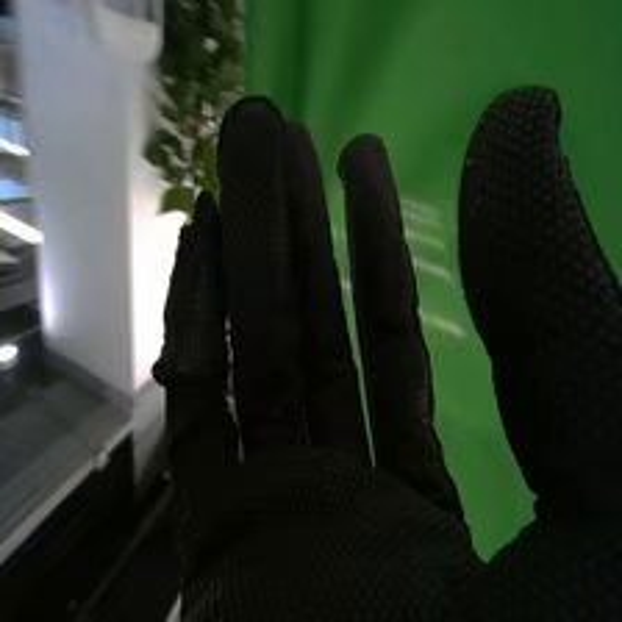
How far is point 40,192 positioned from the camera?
8.410 feet

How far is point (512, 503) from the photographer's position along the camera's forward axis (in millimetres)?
1140

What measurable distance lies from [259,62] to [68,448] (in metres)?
2.47

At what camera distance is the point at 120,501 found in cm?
256.2

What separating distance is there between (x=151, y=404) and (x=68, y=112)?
4.689 feet

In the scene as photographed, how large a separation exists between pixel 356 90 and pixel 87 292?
257.9cm

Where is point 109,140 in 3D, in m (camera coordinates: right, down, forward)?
(-1.520, -0.705, 2.312)

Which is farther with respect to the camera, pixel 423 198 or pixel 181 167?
pixel 181 167

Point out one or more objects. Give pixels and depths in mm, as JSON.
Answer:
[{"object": "leafy green plant", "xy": [209, 62], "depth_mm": 2262}]

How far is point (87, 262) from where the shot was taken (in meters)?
2.55

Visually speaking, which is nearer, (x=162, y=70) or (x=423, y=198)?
(x=423, y=198)

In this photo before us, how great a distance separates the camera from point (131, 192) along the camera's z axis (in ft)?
7.65

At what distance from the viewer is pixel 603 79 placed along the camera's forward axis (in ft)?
2.74

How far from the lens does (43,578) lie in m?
2.13

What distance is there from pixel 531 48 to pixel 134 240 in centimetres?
251.9

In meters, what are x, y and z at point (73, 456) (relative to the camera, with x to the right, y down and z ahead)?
(-1.871, 0.648, 2.417)

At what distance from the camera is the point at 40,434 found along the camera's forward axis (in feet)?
8.28
